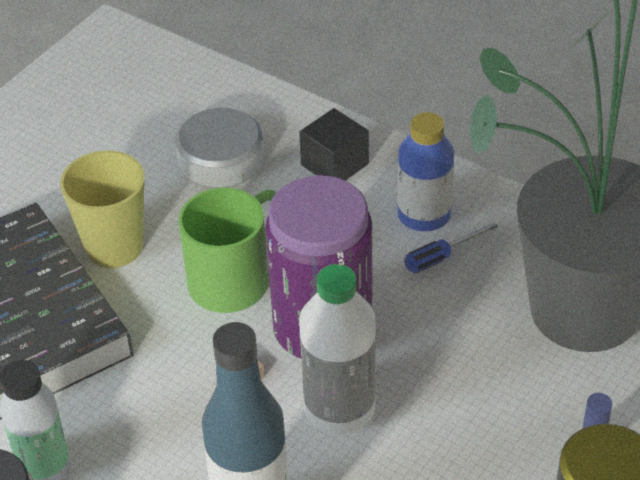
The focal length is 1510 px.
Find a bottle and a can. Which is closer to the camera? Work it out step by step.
Bottle: pixel (242, 413), depth: about 106.2 cm
Can: pixel (219, 147), depth: about 145.0 cm
Depths: 106.2 < 145.0
Answer: bottle
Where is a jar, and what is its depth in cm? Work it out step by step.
Location: (313, 243)
Opposite edges: (269, 270), (372, 262)
Size in the image = sqrt((372 - 269)^2 + (270 - 262)^2) = 103 px
Real size: about 8.5 cm
Depth = focal length * real size / size in the image = 1510 * 8.5 / 103 = 124.6 cm
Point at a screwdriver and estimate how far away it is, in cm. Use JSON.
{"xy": [438, 250], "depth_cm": 137.3}
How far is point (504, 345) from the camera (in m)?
1.318
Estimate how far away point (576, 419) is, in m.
1.261
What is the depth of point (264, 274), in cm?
135.1
